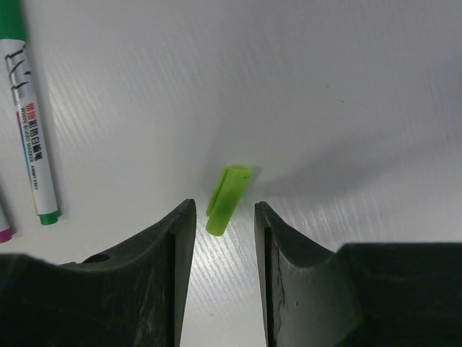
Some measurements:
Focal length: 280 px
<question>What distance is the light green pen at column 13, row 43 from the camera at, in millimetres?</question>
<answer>140 mm</answer>
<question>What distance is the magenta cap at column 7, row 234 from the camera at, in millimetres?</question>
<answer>169 mm</answer>
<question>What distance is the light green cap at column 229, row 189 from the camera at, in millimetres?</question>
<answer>152 mm</answer>
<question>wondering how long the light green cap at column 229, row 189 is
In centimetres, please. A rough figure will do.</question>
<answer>4 cm</answer>
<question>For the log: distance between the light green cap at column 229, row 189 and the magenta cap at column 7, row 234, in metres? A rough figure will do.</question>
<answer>0.14 m</answer>
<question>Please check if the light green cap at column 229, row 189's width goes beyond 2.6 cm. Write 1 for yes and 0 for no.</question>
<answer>0</answer>
